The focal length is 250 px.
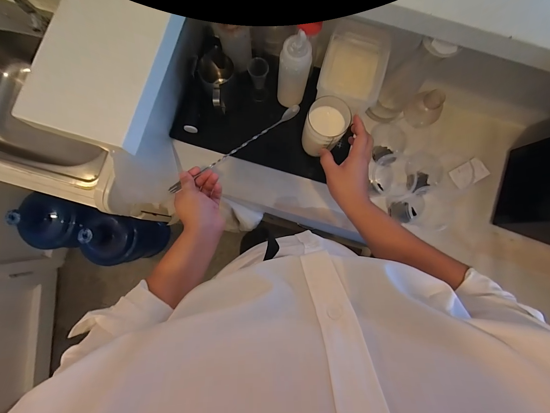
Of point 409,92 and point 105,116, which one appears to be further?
point 409,92

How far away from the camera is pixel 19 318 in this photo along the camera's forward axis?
3.727ft

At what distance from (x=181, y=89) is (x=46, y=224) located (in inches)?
33.27

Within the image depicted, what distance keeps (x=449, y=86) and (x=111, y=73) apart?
2.658ft

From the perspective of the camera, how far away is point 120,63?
48.0 cm

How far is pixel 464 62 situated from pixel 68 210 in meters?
1.43

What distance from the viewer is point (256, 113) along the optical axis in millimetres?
646

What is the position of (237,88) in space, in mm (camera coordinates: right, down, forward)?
(-94, -293, 620)

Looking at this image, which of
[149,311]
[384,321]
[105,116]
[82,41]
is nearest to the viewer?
[384,321]

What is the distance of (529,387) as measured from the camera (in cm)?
14.9

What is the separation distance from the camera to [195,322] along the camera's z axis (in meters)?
0.20

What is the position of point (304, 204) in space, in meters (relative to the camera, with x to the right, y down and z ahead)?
(0.074, -0.006, 0.628)

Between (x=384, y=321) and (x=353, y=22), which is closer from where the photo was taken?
(x=384, y=321)

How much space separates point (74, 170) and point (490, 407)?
0.82 metres

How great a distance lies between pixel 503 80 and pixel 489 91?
0.03 metres

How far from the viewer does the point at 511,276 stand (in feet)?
1.99

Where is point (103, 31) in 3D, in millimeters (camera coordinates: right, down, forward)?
(-302, -309, 440)

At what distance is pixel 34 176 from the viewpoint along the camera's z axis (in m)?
0.60

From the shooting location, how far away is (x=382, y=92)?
1.927 ft

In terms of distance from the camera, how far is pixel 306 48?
48.4 cm

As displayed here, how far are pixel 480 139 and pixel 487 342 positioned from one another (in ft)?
2.26

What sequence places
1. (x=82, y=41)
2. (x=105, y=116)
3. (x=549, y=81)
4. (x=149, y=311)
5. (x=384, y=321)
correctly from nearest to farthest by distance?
1. (x=384, y=321)
2. (x=149, y=311)
3. (x=82, y=41)
4. (x=105, y=116)
5. (x=549, y=81)

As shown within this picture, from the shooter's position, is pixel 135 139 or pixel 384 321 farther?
pixel 135 139
